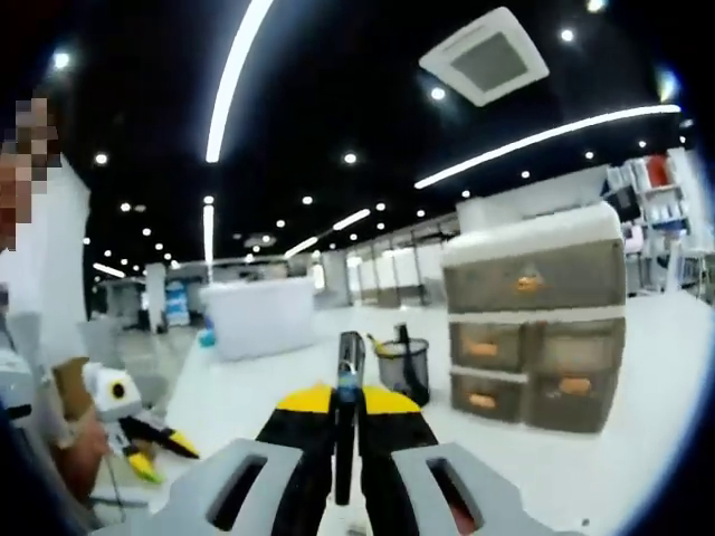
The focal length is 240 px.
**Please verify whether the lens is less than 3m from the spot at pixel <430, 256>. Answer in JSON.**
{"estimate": false}

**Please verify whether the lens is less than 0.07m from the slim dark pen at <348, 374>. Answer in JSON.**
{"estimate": false}

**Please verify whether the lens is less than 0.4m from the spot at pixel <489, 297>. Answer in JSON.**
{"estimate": true}

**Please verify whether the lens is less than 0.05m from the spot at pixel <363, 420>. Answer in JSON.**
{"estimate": false}

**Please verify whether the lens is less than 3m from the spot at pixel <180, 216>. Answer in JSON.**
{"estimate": false}

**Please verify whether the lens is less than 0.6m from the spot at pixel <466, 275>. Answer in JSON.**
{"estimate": true}

